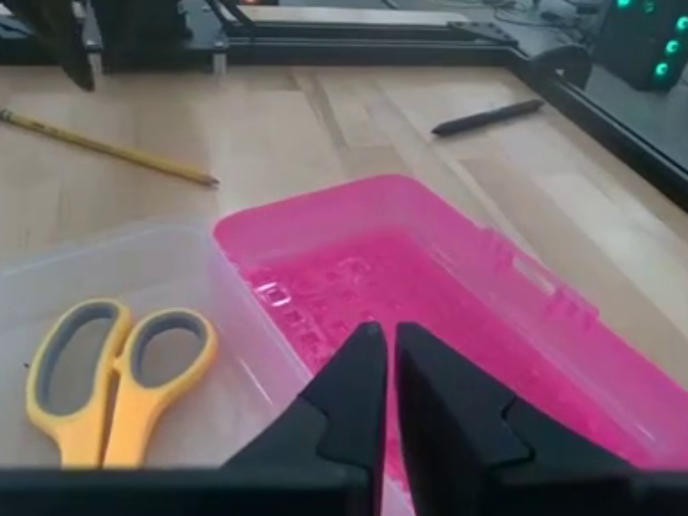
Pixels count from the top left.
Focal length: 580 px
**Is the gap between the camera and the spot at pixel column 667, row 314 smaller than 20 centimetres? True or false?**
false

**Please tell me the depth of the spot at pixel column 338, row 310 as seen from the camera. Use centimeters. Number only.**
29.7

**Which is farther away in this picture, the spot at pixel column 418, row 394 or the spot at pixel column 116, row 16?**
spot at pixel column 116, row 16

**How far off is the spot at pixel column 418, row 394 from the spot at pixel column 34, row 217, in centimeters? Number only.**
31.3

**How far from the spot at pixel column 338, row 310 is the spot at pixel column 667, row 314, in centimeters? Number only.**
19.0

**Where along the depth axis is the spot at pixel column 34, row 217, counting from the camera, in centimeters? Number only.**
33.3

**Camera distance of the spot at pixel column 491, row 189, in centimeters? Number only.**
42.0

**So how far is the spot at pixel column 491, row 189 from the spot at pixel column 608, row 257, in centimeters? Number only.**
9.4

